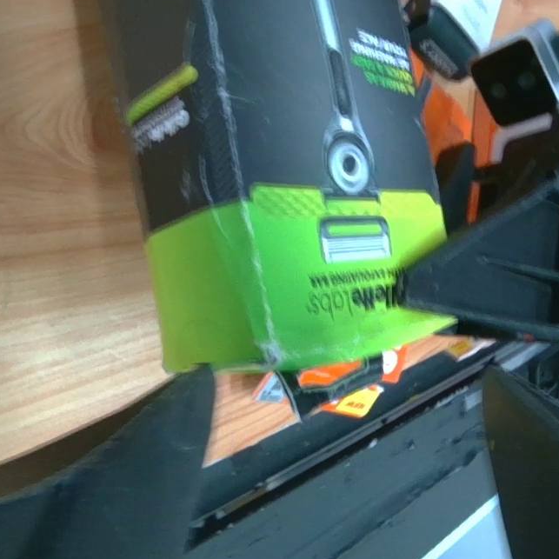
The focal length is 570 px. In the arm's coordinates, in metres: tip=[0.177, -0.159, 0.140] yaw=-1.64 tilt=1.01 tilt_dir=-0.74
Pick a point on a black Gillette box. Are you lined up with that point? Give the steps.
Black Gillette box: pixel (290, 209)
Going straight down, the gripper lands at: (303, 363)
Gap right in the image ≈ 0.003 m
Gap up in the image ≈ 0.043 m
Image right, in the arm's axes = (cos(yaw), sin(yaw)) = (cos(-1.64), sin(-1.64)) = (-0.069, -0.998)
Image up, in the arm's axes = (-sin(yaw), cos(yaw)) = (0.998, -0.069)
Move = gap right · image right + gap up · image up = 0.003 · (-0.069, -0.998) + 0.043 · (0.998, -0.069) = (0.043, -0.006) m
Target = tip + move = (0.177, -0.159) + (0.043, -0.006) = (0.220, -0.165) m
Distance to move = √(0.043² + (-0.006)²) = 0.043 m
Lined up (within 0.02 m)? 0.043 ≥ 0.02, so no
